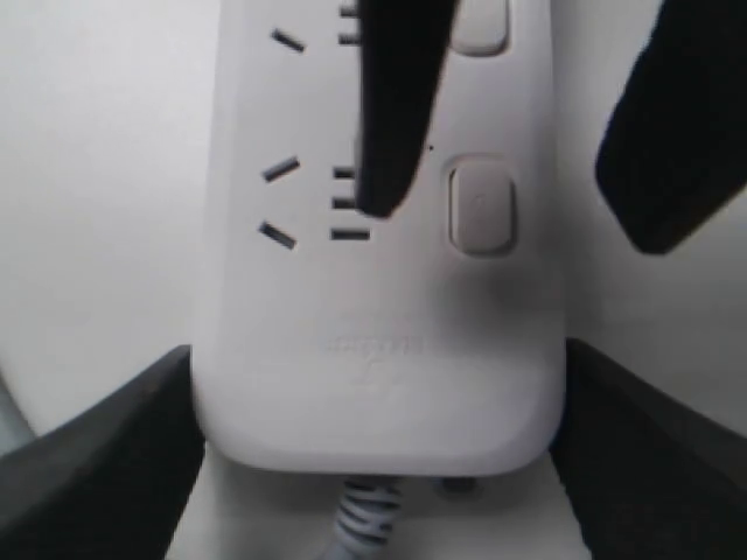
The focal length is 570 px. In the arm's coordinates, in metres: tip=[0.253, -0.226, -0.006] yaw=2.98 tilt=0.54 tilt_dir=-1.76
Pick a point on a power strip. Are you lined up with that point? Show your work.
Power strip: pixel (374, 338)
Spot straight below the gripper: (379, 407)
Gap right in the picture ≈ -0.001 m
Gap up in the picture ≈ 0.013 m
Picture right, in the arm's axes = (cos(yaw), sin(yaw)) = (cos(2.98), sin(2.98)) = (-0.987, 0.161)
Picture up, in the arm's axes = (-sin(yaw), cos(yaw)) = (-0.161, -0.987)
Move = gap right × picture right + gap up × picture up = -0.001 × (-0.987, 0.161) + 0.013 × (-0.161, -0.987) = (-0.001, -0.013) m
Target = tip + move = (0.253, -0.226) + (-0.001, -0.013) = (0.252, -0.239) m
Length of the move = √((-0.001)² + (-0.013)²) = 0.013 m
Lined up (within 0.02 m)? 0.013 < 0.02, so yes
